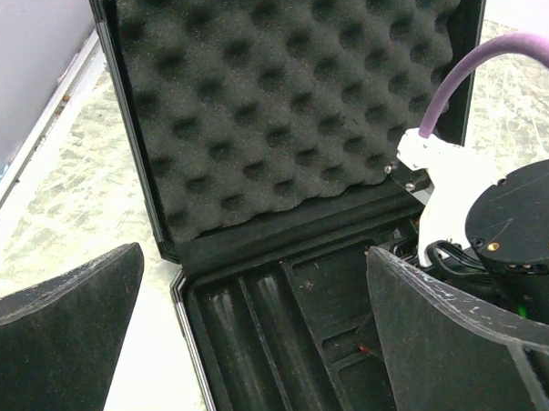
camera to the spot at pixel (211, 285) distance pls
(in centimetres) 34.9 cm
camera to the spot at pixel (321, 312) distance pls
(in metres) 0.378 m
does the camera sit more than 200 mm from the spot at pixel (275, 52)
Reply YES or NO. YES
